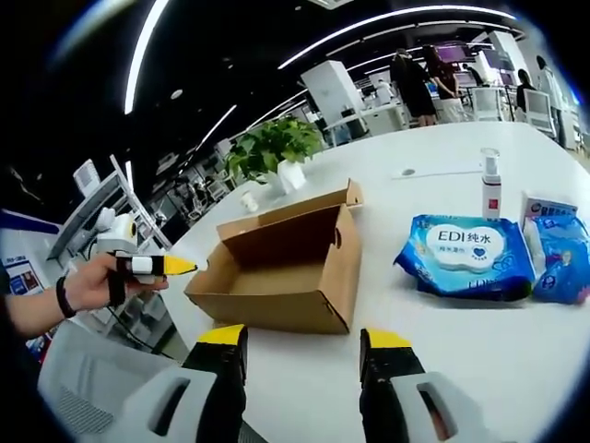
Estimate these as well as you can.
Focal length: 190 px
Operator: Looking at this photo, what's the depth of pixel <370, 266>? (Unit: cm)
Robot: 27.7 cm.
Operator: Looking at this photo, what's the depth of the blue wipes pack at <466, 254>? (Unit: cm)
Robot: 16.5 cm.
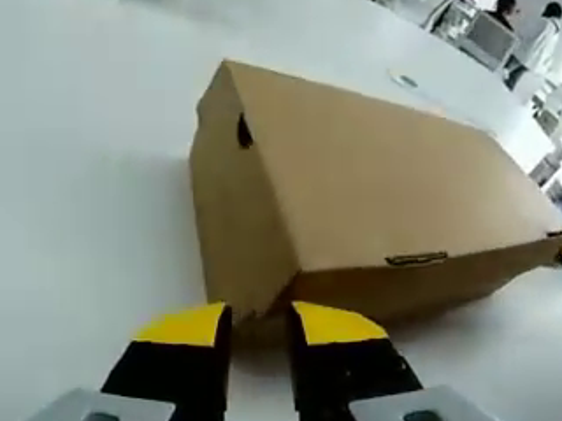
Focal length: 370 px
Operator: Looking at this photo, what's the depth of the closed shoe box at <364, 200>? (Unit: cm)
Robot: 16.3 cm.
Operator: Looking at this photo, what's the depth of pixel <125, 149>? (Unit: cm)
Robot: 25.8 cm.
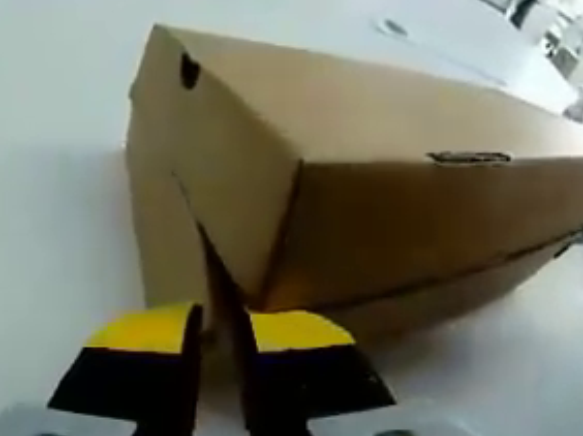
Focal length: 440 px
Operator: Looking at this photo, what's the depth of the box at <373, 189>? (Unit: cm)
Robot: 10.3 cm.
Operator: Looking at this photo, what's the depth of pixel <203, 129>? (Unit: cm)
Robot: 13.2 cm.
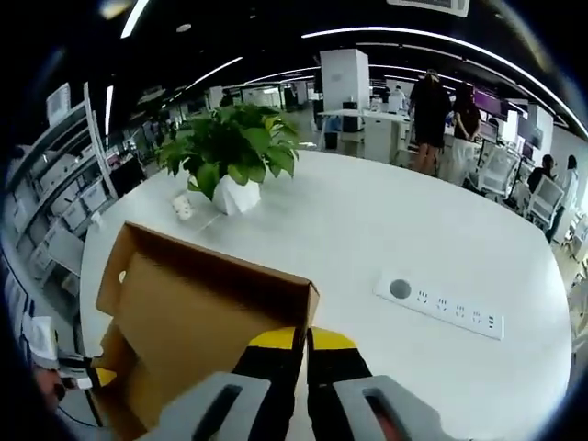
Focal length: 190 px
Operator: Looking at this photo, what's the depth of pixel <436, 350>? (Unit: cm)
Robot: 20.5 cm.
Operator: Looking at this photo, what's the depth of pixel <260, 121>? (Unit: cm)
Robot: 37.6 cm.
